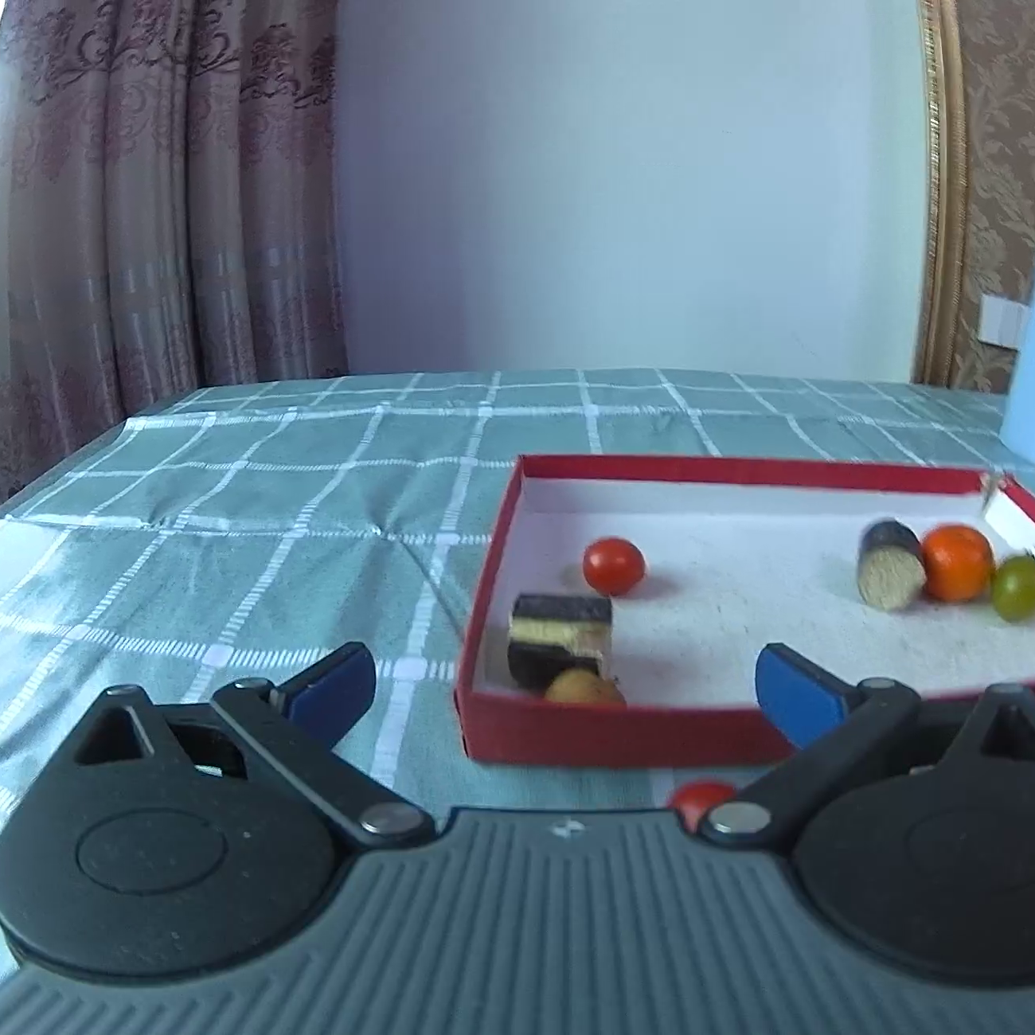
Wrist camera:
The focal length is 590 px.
Suppose a robot labels objects in order along a horizontal pass, and the green tomato seen at <1023, 583> gets a later label than the red cherry tomato seen at <612, 562>. Did it start at the left or right?
=> left
Bucketing x into two bins where bin 0 is the left half, which does the part of the tray seen at <749, 548> fall in, column 0 or column 1?
=> column 1
Trimming one side off the image so that the green tomato seen at <1023, 583> is cut out, which side goes, the right or left?
=> right
